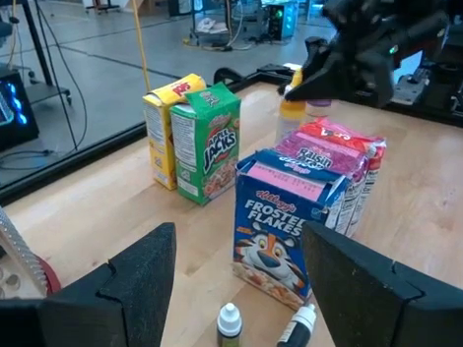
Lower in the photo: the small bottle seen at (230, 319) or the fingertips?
In the photo, the small bottle seen at (230, 319) appears lower than the fingertips.

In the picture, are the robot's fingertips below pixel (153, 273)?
No.

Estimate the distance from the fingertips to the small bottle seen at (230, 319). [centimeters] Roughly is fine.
About 14cm from the small bottle seen at (230, 319).

